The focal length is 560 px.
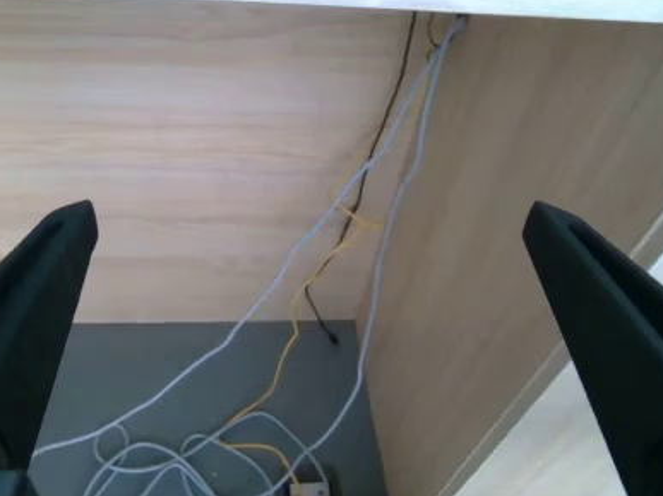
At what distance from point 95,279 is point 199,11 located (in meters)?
0.578

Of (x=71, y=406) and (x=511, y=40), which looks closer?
(x=511, y=40)

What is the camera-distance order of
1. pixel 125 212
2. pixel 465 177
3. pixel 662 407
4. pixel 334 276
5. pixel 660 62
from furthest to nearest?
pixel 334 276 > pixel 125 212 > pixel 465 177 > pixel 660 62 > pixel 662 407

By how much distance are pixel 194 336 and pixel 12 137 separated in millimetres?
542

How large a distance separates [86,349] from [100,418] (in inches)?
5.89

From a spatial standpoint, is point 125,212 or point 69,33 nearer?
point 69,33

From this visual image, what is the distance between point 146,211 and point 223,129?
0.718 feet

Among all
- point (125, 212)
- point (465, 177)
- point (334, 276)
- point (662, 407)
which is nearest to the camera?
point (662, 407)

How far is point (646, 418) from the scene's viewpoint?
0.097 meters

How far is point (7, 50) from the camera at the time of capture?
71.5cm

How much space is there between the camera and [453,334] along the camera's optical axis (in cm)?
79.7

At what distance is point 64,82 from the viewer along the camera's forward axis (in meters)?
0.763

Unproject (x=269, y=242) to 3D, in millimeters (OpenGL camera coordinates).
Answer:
(-121, 8, -1058)

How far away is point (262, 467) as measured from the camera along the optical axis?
1042mm

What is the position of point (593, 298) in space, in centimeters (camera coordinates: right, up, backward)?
(4.9, -1.0, -11.3)

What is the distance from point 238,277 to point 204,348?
0.563ft

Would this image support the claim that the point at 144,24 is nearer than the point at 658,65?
No

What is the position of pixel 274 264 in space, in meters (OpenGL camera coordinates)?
(-0.116, -0.035, -1.105)

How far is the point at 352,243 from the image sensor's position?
108.8 cm

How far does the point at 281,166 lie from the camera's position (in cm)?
93.0

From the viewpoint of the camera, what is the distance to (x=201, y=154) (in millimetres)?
889

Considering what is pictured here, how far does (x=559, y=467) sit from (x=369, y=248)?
495 millimetres

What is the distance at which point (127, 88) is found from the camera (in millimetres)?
784
